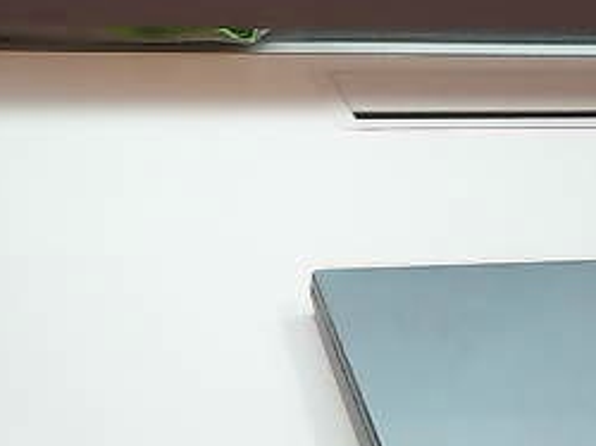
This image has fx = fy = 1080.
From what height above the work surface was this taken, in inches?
It's 10.0 inches up.
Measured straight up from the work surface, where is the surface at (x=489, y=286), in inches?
It's 0.7 inches up.
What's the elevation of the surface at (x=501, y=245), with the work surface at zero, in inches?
It's 0.0 inches up.
